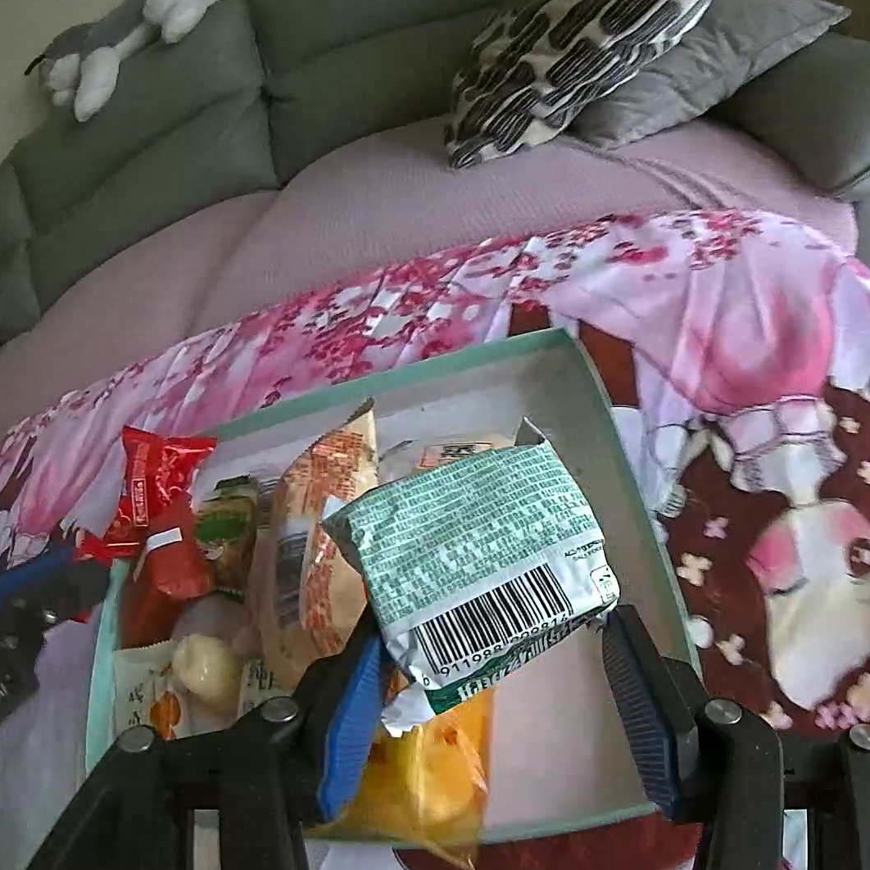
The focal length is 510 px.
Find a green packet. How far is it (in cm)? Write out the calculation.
Position in the image: (478, 555)
Edge pixels: (376, 615), (593, 515)
Size in pixels = sqrt((593 - 376)^2 + (615 - 515)^2) = 239 px
Real size: about 5.5 cm
Depth = focal length * real size / size in pixels = 510 * 5.5 / 239 = 11.7 cm
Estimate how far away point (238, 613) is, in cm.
22.8
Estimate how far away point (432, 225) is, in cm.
43.3
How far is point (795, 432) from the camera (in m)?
0.225
